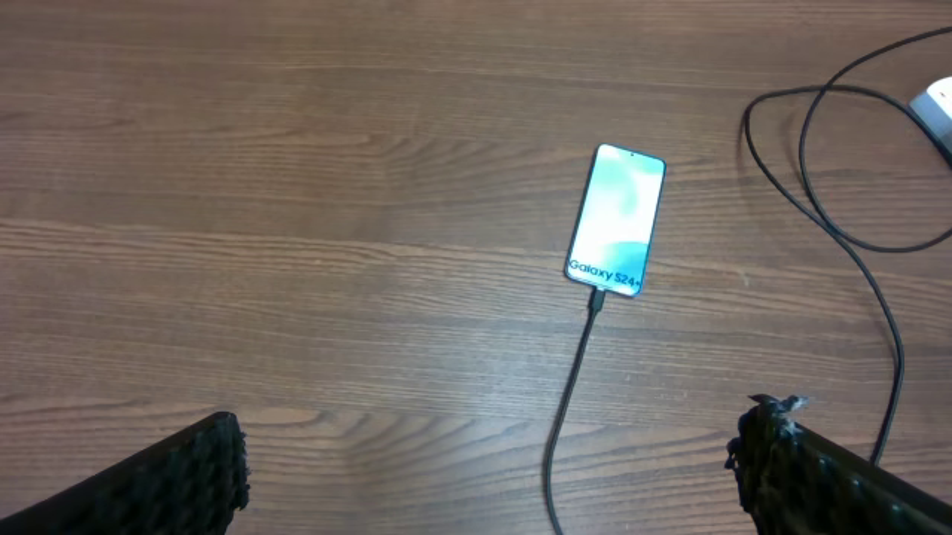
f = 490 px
jaw tip to the phone seen at (606, 262) distance:
40.1 centimetres
